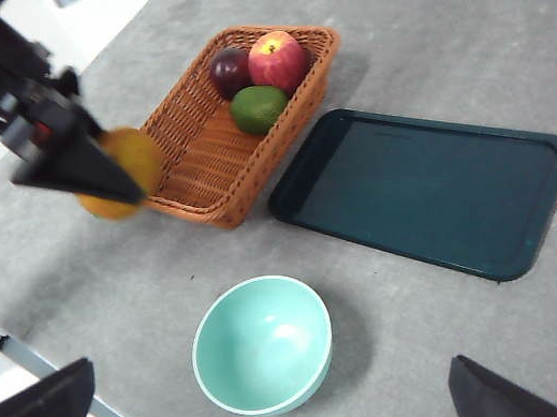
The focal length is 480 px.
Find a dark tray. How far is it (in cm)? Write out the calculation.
Position in the image: (424, 189)
Edges: (301, 147), (553, 215)
Size in pixels = sqrt((553 - 301)^2 + (215 - 147)^2) = 261 px
Real size ≈ 26.8 cm
Depth = focal length * real size / size in pixels = 480 * 26.8 / 261 = 49.3 cm
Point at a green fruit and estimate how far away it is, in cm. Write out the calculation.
Position in the image: (258, 108)
Edges: (241, 130), (269, 86)
Size in pixels = sqrt((269 - 241)^2 + (130 - 86)^2) = 52 px
Real size ≈ 5.9 cm
Depth = focal length * real size / size in pixels = 480 * 5.9 / 52 = 54.5 cm
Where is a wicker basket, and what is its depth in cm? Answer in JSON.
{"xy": [232, 129], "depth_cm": 61.6}
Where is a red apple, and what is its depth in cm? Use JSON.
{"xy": [278, 58], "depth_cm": 55.3}
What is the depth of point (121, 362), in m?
0.49
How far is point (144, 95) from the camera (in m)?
0.75
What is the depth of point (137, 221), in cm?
60.2
